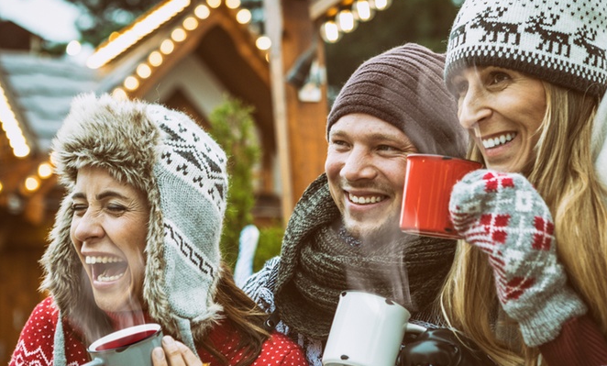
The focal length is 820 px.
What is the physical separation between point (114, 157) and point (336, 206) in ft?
2.40

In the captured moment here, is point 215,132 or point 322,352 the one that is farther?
point 215,132

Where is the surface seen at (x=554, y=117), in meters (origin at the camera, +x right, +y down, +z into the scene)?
(0.58, -0.15, 1.88)

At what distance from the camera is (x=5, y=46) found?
13919 millimetres

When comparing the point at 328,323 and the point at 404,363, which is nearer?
the point at 404,363

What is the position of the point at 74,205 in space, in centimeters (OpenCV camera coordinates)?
(-66, 7, 241)

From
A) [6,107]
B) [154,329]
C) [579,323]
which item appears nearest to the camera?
[579,323]

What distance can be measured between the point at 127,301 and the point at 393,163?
0.86m

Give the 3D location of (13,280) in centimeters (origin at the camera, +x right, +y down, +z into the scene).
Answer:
(-389, 131, 1119)

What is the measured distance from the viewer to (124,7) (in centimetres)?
1671

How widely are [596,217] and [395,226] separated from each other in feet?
2.43

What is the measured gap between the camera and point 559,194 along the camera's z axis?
6.03 feet

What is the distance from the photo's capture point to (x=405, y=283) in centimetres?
235

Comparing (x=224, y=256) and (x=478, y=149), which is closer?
(x=478, y=149)

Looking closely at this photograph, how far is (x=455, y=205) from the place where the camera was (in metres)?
1.73

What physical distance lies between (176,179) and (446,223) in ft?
2.79

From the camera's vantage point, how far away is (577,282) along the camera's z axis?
1.73 metres

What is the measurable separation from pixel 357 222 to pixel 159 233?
1.90ft

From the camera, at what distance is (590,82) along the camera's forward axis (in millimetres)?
1889

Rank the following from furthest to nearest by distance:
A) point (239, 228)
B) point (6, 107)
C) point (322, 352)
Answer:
1. point (6, 107)
2. point (239, 228)
3. point (322, 352)

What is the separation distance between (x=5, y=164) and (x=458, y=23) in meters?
8.97

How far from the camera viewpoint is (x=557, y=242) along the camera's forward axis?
175cm

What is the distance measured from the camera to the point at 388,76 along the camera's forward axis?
2.51 m
